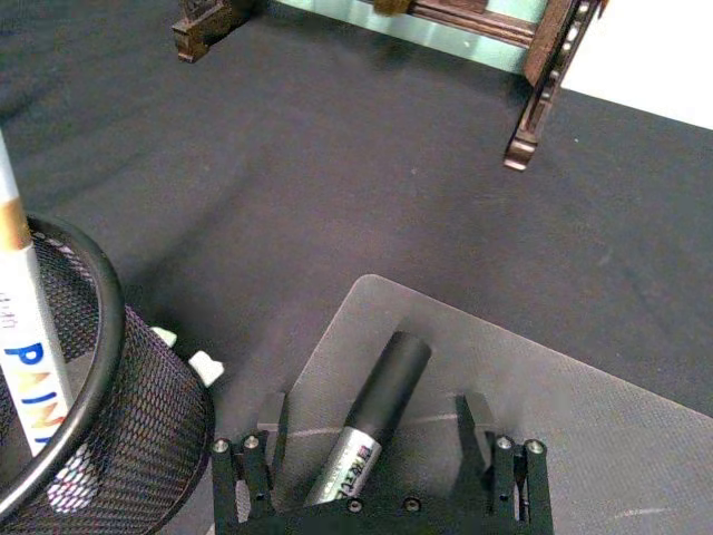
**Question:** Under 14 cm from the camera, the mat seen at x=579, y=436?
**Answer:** no

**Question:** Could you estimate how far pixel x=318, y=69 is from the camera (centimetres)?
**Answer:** 32.6 cm

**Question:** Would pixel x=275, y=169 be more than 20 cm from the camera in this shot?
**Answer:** yes

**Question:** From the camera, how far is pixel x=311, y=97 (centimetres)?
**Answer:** 30.8 cm

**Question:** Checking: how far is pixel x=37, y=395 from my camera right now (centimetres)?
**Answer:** 12.7 cm

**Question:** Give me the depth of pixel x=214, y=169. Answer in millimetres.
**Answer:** 265 mm

